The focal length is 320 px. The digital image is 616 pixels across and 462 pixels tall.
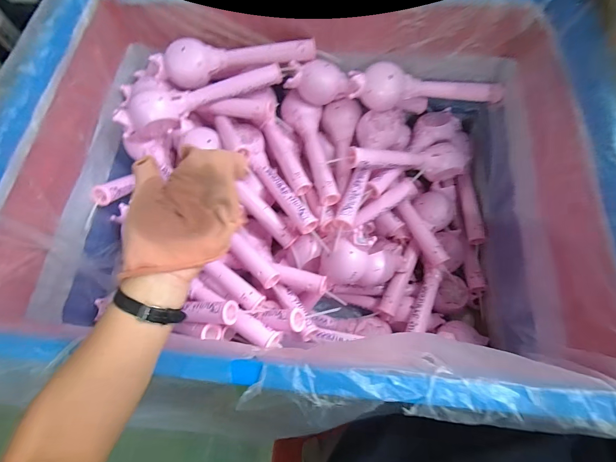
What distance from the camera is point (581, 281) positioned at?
1.321 feet

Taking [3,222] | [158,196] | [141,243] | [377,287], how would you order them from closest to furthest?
[141,243], [158,196], [3,222], [377,287]

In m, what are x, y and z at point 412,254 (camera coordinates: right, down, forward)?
(0.219, 0.049, 0.662)

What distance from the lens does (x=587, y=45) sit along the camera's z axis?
1.436ft

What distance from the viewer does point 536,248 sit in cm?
49.5

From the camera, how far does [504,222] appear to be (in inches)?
23.20

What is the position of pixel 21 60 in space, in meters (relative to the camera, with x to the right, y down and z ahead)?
(-0.416, -0.248, 0.459)

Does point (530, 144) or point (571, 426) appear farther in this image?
point (530, 144)

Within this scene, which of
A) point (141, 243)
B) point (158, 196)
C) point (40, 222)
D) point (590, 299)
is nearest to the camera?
point (141, 243)

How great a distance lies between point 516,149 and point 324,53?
398mm

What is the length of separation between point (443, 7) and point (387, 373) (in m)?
0.55

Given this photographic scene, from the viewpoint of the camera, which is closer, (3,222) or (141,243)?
(141,243)

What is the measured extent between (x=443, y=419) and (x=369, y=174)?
0.43m

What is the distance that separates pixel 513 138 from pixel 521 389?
465 millimetres

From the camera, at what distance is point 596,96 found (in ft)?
1.33

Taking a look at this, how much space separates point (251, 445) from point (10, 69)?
100.1cm

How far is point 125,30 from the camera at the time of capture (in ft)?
2.04

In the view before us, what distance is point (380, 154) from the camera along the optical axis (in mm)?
585

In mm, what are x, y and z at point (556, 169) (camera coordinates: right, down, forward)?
(359, -89, 456)

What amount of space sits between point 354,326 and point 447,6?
0.59 metres

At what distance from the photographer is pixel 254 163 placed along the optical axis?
0.63m

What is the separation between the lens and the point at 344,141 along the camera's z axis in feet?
2.20

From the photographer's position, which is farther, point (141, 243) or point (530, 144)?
point (530, 144)
